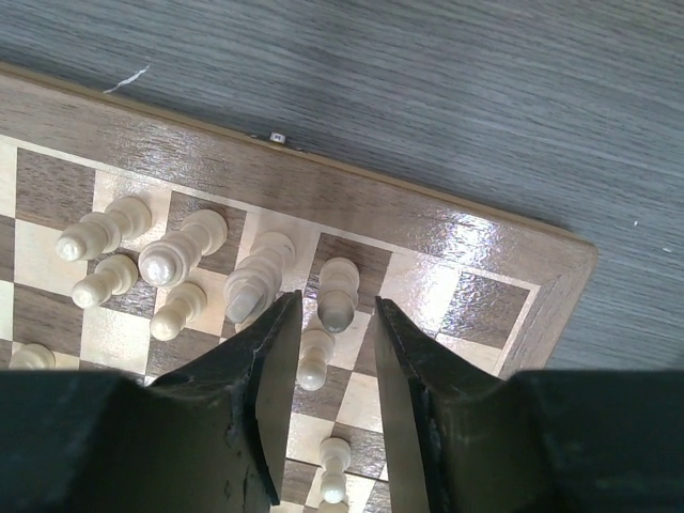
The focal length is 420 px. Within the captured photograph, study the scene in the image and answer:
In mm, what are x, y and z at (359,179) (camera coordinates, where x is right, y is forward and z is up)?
(6, 162, 30)

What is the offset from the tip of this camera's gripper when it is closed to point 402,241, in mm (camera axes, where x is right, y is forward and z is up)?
(27, 20, 24)

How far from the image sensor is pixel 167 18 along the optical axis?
0.166m

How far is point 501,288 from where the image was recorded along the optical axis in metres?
0.175

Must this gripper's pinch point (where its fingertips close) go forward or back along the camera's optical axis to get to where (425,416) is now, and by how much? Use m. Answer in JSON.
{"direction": "back", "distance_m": 0.088}

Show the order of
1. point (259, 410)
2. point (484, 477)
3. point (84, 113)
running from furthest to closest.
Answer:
point (84, 113)
point (259, 410)
point (484, 477)

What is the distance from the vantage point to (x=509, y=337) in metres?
0.183

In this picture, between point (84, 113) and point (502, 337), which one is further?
point (502, 337)

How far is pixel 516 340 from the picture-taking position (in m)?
0.184

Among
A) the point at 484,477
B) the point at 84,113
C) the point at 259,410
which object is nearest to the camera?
the point at 484,477

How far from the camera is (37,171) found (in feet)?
0.534

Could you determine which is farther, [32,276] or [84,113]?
[32,276]

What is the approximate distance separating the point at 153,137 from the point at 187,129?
1.4 centimetres

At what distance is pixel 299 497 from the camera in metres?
0.216

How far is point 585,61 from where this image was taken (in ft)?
0.554

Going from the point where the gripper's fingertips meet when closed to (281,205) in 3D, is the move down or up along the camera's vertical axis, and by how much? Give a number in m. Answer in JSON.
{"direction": "up", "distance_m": 0.038}

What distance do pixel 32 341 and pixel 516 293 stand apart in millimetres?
216

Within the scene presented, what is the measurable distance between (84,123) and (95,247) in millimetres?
55

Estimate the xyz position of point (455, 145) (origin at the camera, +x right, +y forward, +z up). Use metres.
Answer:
(0.049, 0.180, 0.048)

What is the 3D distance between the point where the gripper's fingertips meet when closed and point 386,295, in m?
0.035

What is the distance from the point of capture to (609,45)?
167 mm

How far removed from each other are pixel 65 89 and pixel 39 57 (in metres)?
0.034

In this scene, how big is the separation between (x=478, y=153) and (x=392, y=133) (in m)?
0.038

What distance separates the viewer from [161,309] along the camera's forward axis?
0.157 metres

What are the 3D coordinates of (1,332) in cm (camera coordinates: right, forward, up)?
(-15.4, 18.7, -3.5)

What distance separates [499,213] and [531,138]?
3.7 centimetres

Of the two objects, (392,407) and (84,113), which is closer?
(392,407)
